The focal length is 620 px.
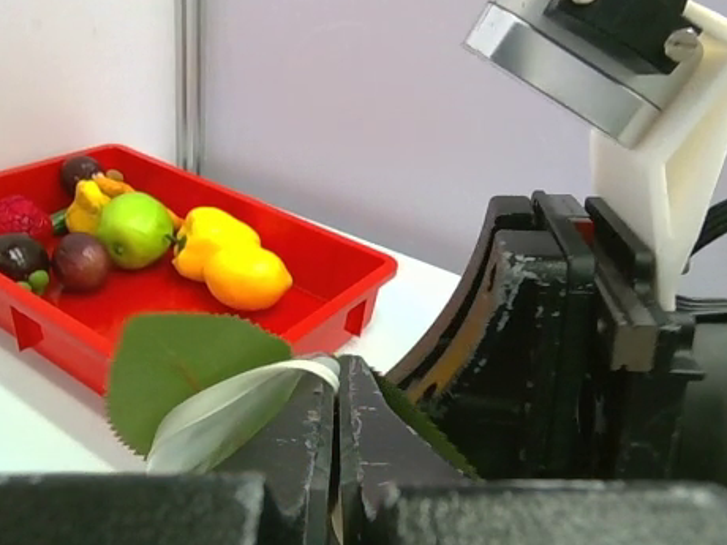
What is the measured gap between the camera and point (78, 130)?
2.574ft

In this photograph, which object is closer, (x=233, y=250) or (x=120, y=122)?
(x=233, y=250)

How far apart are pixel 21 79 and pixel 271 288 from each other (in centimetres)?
38.1

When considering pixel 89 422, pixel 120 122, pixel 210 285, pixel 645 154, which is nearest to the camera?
pixel 645 154

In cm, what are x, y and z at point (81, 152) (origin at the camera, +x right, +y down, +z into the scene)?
(-35.7, -15.2, 76.7)

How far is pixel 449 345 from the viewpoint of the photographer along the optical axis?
0.14 meters

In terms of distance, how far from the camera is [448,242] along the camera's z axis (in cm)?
83.4

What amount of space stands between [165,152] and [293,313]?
0.43m

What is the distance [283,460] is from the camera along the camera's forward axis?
0.09 meters

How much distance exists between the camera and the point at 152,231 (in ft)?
2.15

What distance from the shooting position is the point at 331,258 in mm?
677

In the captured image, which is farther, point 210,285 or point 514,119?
point 514,119

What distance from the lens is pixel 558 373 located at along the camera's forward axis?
0.412 feet

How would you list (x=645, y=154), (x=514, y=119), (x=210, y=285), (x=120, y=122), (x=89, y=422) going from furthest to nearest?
(x=120, y=122) > (x=514, y=119) > (x=210, y=285) > (x=89, y=422) > (x=645, y=154)

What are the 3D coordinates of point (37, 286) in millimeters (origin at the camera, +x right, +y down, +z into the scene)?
(-316, 13, 581)

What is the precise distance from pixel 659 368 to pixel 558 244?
0.03m

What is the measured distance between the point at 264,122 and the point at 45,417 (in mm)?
550

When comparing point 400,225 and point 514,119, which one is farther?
point 400,225

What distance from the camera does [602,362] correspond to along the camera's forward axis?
0.386 feet

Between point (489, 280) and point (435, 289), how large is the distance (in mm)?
625

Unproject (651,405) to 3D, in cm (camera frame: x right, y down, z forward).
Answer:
(5.2, 2.4, 11.2)

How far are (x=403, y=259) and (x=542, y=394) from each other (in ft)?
2.27

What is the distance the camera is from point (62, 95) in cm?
74.5
